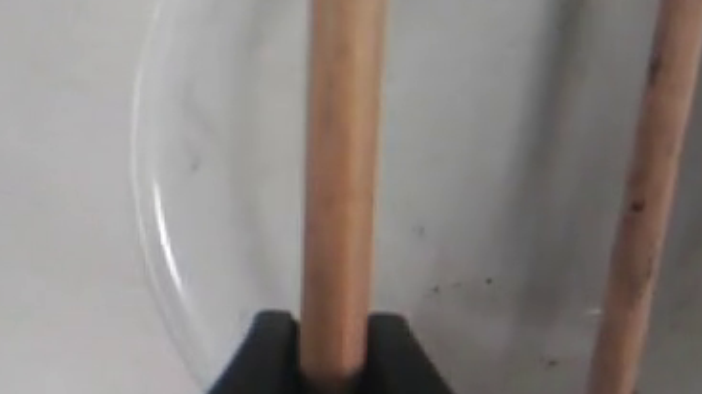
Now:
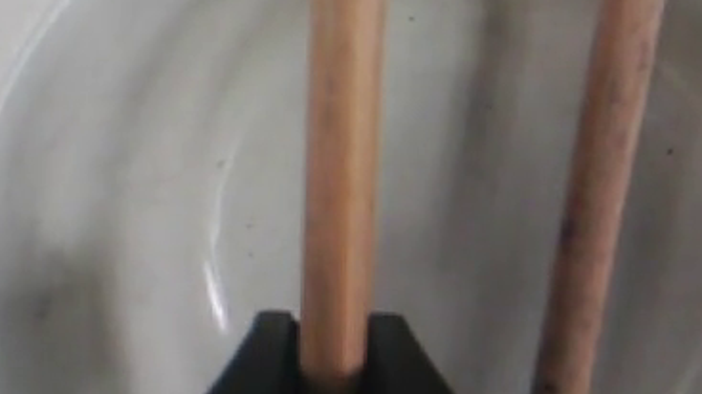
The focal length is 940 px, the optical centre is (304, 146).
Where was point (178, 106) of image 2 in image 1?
[305, 2]
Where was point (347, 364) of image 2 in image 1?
on the gripper
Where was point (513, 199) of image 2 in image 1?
[604, 84]
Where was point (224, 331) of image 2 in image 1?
hidden
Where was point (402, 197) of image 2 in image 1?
[502, 85]
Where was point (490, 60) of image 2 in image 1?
out of view
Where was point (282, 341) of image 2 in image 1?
on the gripper
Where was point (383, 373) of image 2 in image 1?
on the gripper
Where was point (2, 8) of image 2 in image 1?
out of view
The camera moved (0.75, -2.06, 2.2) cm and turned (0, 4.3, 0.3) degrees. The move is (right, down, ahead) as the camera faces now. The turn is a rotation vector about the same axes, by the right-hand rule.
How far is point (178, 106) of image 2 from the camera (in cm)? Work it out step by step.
Match in image 1: (305, 2)
Lens distortion: small
With the camera's turn undone = (305, 2) rotated by (0, -4.3, -0.3) degrees = (234, 2)
Shift in y = 2 - 106 = -104 px
Pixels from centre = 2 - 146 = -144 px
Depth = (focal length * move down - pixels from centre * move ahead) / shift = (940 * (-2.06) - (-144) * 2.2) / (-104) = (-1936.4 - (-316.8)) / (-104) = -1619.6 / (-104) = 15.6 cm
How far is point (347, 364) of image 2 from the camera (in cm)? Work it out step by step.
Match in image 1: it moves with the camera, so can't triangulate
Estimated depth: about 10.1 cm
